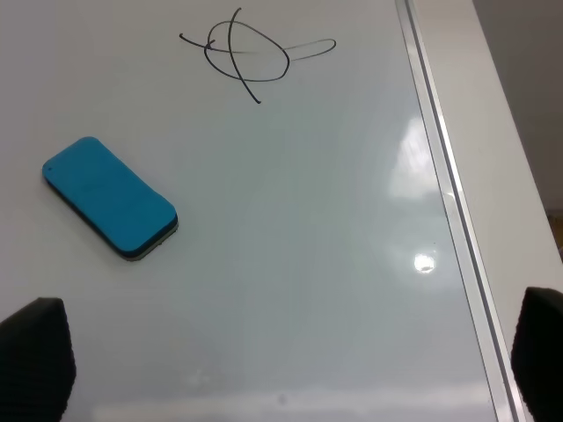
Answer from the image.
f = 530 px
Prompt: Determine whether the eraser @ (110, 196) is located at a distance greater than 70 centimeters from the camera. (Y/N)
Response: N.

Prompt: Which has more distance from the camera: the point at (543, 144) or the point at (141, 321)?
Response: The point at (543, 144).

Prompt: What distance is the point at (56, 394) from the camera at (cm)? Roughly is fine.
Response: 11 centimeters.

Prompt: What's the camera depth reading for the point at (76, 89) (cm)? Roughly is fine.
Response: 47 centimeters.

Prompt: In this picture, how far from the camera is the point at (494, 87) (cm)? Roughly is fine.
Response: 50 centimeters.

